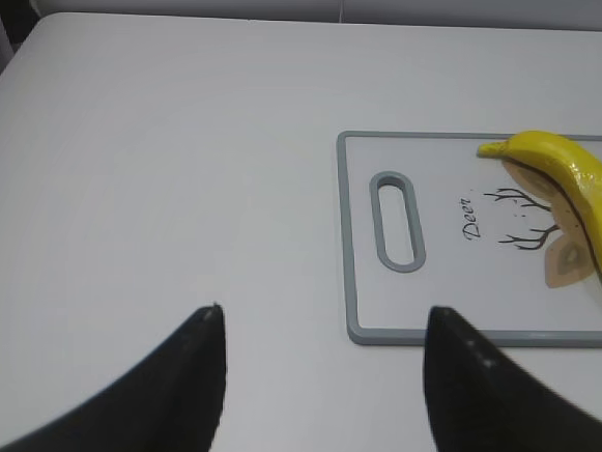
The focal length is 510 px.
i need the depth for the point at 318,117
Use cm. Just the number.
53.9
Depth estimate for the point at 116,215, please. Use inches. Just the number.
17.8
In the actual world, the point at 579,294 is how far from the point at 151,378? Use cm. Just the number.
39.3
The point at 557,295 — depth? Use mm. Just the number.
394
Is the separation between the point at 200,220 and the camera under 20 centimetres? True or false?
False
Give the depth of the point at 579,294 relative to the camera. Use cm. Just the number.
39.5
